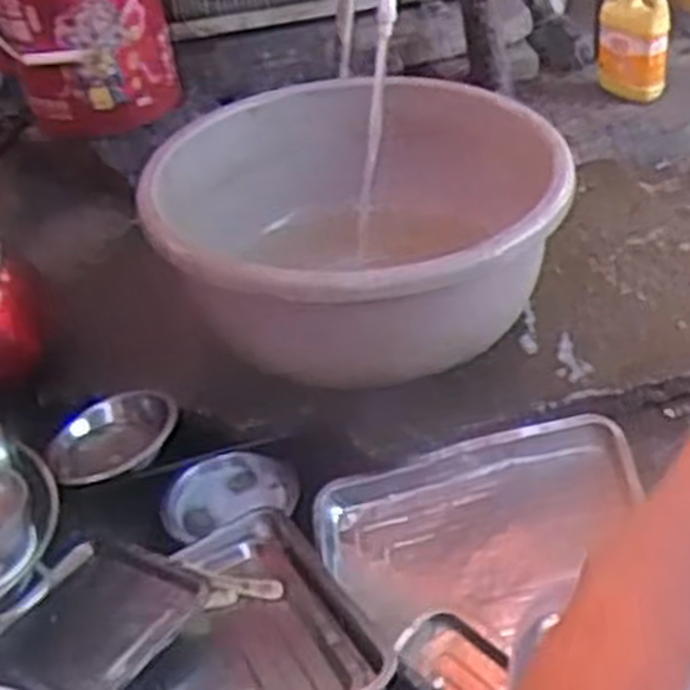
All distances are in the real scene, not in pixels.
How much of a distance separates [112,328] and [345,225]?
487mm

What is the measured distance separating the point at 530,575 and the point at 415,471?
225 millimetres

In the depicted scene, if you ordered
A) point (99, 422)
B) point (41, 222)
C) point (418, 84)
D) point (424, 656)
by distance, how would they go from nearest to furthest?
point (424, 656), point (99, 422), point (418, 84), point (41, 222)

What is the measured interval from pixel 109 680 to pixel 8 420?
0.42 m

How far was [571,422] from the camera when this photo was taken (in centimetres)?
133.1

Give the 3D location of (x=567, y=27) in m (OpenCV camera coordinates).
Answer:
(0.550, -0.789, 2.579)

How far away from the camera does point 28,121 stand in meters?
2.19

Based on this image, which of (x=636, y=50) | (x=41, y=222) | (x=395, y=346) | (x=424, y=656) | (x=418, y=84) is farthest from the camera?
(x=636, y=50)

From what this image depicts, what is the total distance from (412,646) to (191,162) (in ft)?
2.77

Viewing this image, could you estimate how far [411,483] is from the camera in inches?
53.52

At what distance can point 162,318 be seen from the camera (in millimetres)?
2020

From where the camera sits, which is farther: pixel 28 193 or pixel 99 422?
pixel 28 193

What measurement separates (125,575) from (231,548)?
0.432 ft

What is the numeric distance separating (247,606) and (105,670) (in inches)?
6.37

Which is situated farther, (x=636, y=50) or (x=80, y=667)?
(x=636, y=50)

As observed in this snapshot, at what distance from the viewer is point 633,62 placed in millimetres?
2289

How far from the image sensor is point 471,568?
126.4 cm

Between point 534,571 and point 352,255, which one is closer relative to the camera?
point 534,571

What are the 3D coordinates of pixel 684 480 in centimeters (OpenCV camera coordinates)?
(11.2, 4.5, 34.2)

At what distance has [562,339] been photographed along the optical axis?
1.49 m

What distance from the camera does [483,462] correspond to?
134.4 centimetres

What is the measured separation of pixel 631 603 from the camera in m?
0.34

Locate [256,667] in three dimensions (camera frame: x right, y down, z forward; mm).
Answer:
(-89, 331, 1118)
